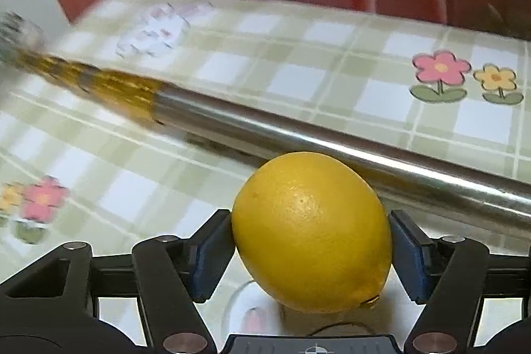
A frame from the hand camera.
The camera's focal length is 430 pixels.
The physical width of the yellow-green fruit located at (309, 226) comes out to 5 cm.
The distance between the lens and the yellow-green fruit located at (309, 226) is 11 cm.
